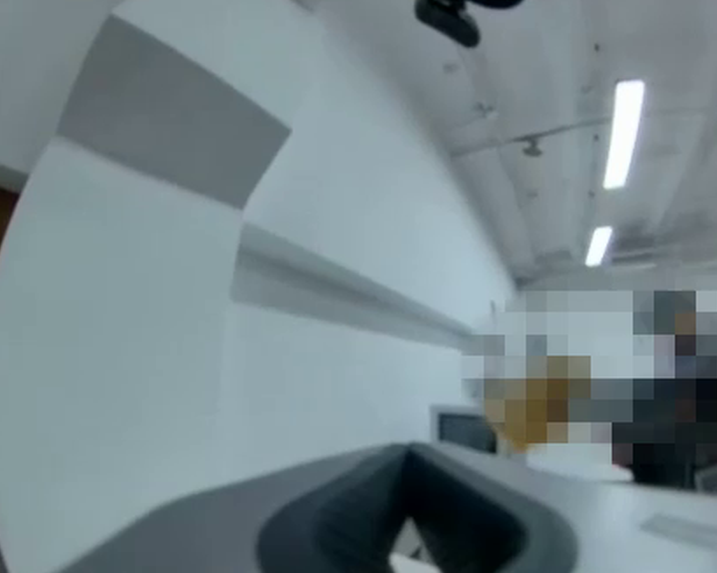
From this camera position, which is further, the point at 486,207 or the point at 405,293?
the point at 486,207

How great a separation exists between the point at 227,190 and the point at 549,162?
3136 millimetres

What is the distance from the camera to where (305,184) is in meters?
0.775

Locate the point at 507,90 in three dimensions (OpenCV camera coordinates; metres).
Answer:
(1.146, -1.668, 1.717)

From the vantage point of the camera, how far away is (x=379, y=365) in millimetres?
1136

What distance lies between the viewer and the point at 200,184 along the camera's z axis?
0.494 meters

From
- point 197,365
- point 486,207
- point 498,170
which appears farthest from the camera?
point 486,207

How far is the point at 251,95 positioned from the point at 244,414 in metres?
0.734

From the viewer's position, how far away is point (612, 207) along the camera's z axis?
2.634 metres

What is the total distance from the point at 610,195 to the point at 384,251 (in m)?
3.607

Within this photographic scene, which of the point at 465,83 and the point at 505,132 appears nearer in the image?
the point at 465,83

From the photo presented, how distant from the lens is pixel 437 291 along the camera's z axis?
1396 mm

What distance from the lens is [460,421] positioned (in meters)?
0.949

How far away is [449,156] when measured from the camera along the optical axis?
2.156 metres

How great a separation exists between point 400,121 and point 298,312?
1287mm

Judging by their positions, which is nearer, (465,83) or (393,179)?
(393,179)

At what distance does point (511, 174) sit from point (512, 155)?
0.204 m

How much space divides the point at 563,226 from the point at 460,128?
8.503 feet

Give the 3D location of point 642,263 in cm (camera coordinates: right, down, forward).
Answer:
(463.8, -52.9, 289.8)

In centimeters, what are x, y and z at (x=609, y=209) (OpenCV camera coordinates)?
(344.6, -120.9, 268.4)

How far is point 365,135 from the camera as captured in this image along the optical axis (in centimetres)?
110.2

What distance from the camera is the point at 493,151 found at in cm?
212.0

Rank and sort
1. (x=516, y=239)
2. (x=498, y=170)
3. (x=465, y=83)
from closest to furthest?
1. (x=465, y=83)
2. (x=498, y=170)
3. (x=516, y=239)
